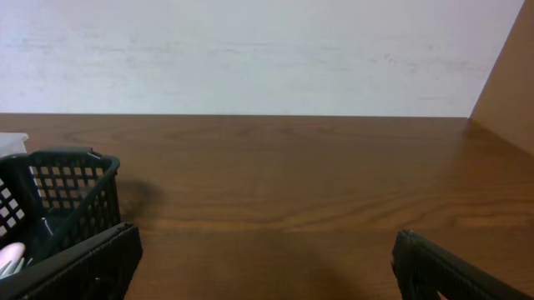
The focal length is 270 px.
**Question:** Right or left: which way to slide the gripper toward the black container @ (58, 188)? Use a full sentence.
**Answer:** Horizontally, the black container @ (58, 188) is offset from the gripper to the left.

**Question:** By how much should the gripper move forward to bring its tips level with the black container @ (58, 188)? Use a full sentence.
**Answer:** Looking down the gripper's axis, the fingertips are behind the black container @ (58, 188) by 186 mm.

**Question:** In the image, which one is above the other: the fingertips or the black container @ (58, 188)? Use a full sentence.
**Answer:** The black container @ (58, 188) appears above the fingertips in the image.

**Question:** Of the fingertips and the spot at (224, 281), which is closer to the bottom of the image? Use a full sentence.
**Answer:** The spot at (224, 281) is closer to the bottom edge than the fingertips.

